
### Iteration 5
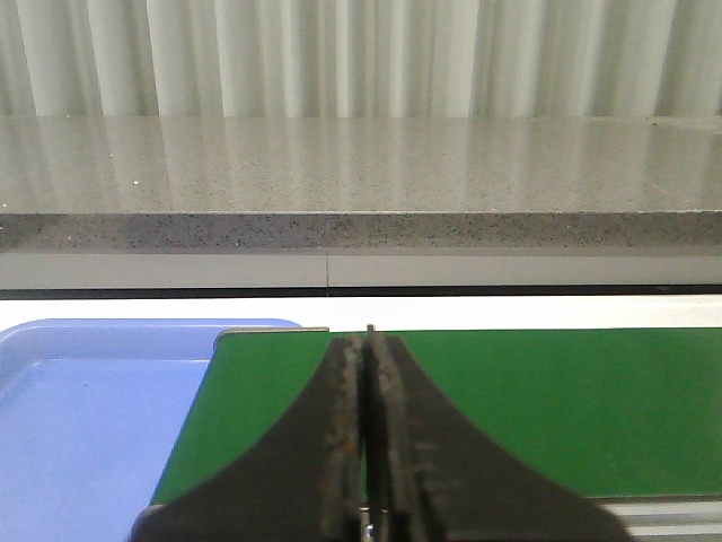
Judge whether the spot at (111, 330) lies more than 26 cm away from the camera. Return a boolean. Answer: True

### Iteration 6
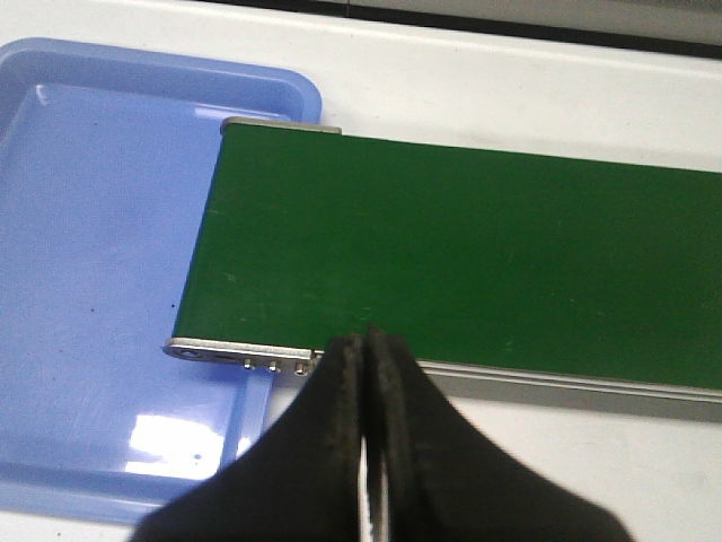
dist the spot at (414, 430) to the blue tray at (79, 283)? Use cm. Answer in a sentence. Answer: The spot at (414, 430) and the blue tray at (79, 283) are 35.7 cm apart.
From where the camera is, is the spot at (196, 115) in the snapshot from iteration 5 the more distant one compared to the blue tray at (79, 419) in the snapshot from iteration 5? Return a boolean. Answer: True

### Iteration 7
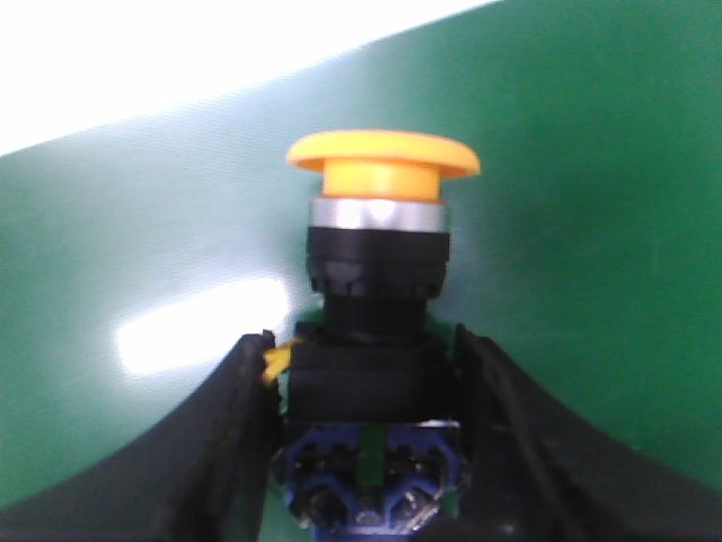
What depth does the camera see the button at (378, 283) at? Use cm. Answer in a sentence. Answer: The camera sees the button at (378, 283) at a depth of 12.4 cm.
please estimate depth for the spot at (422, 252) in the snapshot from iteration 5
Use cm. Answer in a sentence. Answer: The scene depth at the spot at (422, 252) in the snapshot from iteration 5 is 56.4 cm.
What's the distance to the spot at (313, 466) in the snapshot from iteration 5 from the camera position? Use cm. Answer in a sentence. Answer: Relative to the camera, the spot at (313, 466) in the snapshot from iteration 5 sits at a depth of 6.5 cm.
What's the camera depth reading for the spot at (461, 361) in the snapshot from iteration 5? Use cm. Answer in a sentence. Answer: From the lens, the spot at (461, 361) in the snapshot from iteration 5 is about 34.6 cm away.
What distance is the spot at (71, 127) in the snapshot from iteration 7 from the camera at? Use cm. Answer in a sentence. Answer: From the lens, the spot at (71, 127) in the snapshot from iteration 7 is about 15.7 cm away.
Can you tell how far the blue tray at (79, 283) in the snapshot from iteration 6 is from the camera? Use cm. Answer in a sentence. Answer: Seen from the camera, the blue tray at (79, 283) in the snapshot from iteration 6 lies at a depth of 37.4 cm.
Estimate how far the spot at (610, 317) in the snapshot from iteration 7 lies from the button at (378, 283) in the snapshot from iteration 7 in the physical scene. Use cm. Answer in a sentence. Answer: distance from the button at (378, 283) in the snapshot from iteration 7 to the spot at (610, 317) in the snapshot from iteration 7 is roughly 8.1 cm
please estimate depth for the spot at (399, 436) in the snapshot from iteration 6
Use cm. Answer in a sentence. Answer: The z-distance from the camera to the spot at (399, 436) in the snapshot from iteration 6 is 7.3 cm.
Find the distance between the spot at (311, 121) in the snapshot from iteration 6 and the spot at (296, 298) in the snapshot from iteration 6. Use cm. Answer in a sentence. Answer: The distance separating the spot at (311, 121) in the snapshot from iteration 6 and the spot at (296, 298) in the snapshot from iteration 6 is roughly 16.7 cm.
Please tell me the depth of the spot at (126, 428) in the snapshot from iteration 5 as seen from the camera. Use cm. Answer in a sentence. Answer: The spot at (126, 428) in the snapshot from iteration 5 lies at roughly 39.1 cm from the camera.
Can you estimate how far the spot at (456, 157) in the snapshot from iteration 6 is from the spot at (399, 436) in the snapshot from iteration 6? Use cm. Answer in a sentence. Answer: Going straight from the spot at (399, 436) in the snapshot from iteration 6 to the spot at (456, 157) in the snapshot from iteration 6 covers 29.7 cm.
